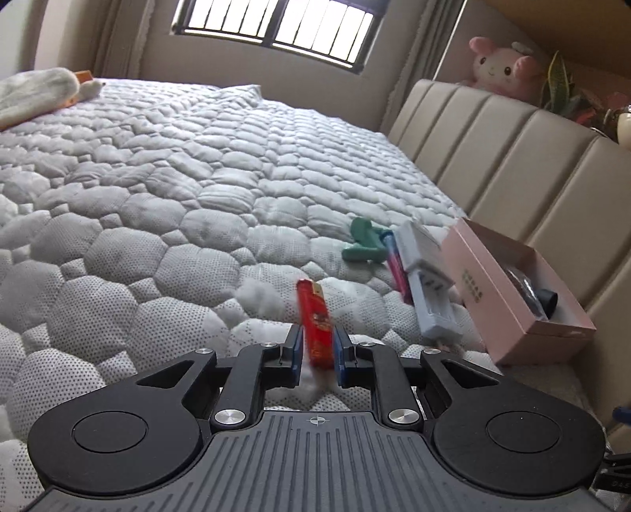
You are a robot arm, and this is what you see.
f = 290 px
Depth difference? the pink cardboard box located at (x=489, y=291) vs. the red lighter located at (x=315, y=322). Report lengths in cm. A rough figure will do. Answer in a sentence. The pink cardboard box located at (x=489, y=291) is 7 cm farther back.
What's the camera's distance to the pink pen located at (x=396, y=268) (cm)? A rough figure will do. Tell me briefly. The depth is 32 cm.
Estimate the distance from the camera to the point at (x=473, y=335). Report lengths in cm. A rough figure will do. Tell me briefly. About 28 cm from the camera.
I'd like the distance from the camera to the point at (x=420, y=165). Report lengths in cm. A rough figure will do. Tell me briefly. The depth is 87 cm.
